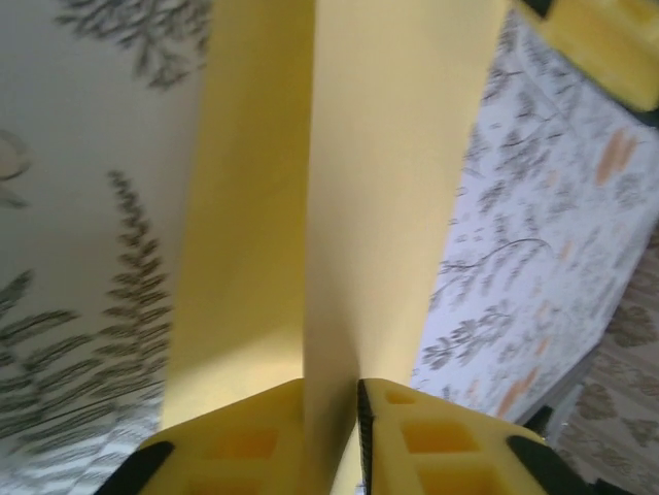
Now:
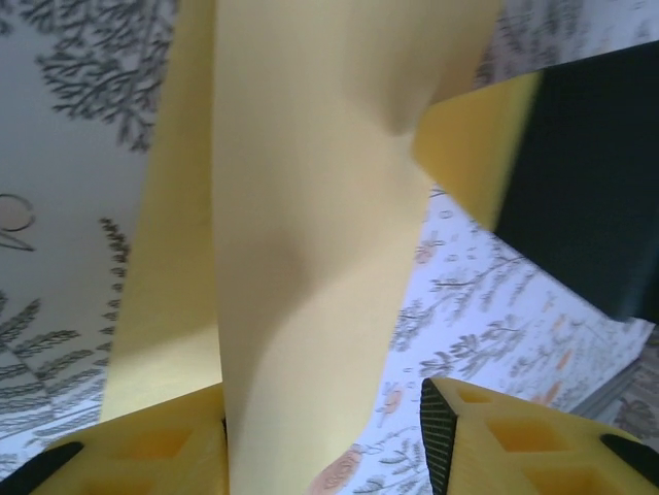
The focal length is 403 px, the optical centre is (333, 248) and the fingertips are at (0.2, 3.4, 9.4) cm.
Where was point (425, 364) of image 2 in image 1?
[429, 350]
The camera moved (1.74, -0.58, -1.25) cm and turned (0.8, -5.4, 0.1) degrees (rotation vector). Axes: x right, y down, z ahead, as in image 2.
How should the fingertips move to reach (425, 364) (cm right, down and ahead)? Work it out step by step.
Match in image 1: (429, 350)
Lens distortion: small
Without the rotation = (429, 350) rotated by (-0.8, 5.4, -0.1) degrees = (471, 359)
Parallax in x = 471 − 425 = 46 px
Pixels from centre = 471 − 333 = 138 px
Depth = (focal length × move right − pixels from centre × move ahead) ÷ parallax = (403 × 1.74 − 138 × (-1.25)) ÷ 46 = (701.22 − (-172.5)) ÷ 46 = 873.72 ÷ 46 = 19.0 cm
Right of the camera = (x − centre x) × depth ÷ focal length = (425 − 333) × 19.0 ÷ 403 = 4.3 cm
Down from the camera = (y − centre y) × depth ÷ focal length = (364 − 248) × 19.0 ÷ 403 = 5.5 cm
From the fingertips = (right, down, depth) − fingertips = (4.3, 5.5, 19.0) − (0.2, 3.4, 9.4) = (4.1, 2.1, 9.6) cm
Between the fingers? no
